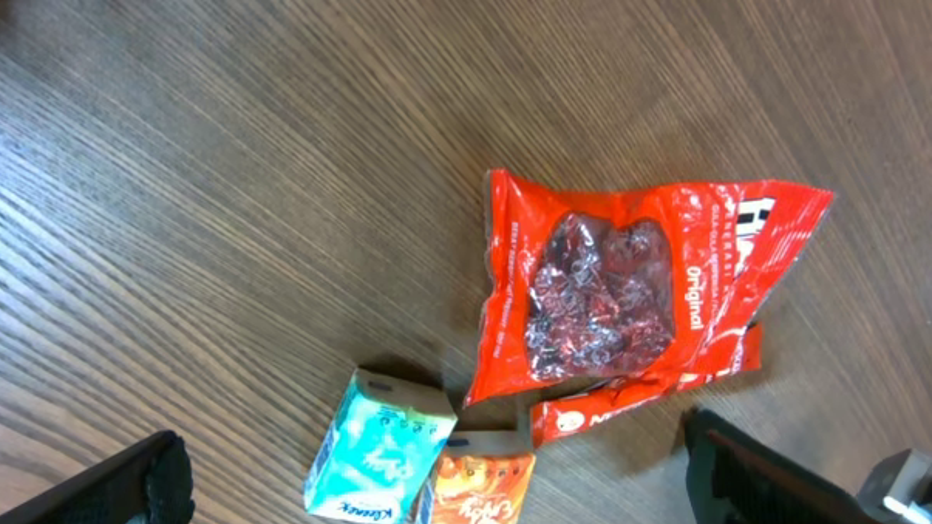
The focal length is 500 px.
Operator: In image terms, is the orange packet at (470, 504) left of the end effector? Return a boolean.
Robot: False
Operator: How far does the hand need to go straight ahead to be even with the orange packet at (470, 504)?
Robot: 11.3 centimetres.
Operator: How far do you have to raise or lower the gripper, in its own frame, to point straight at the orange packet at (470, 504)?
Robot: Down by 15.0 centimetres.
